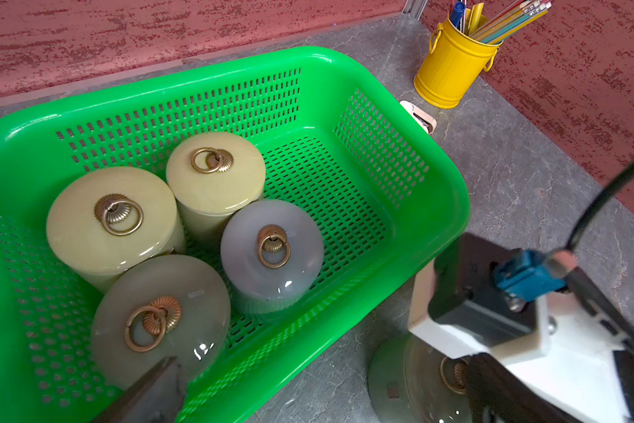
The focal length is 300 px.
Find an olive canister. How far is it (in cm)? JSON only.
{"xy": [114, 217], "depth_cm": 20.3}
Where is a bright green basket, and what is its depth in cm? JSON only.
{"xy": [356, 164], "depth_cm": 40.1}
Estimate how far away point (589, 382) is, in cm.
12.0
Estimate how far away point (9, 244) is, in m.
0.199
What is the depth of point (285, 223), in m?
0.240
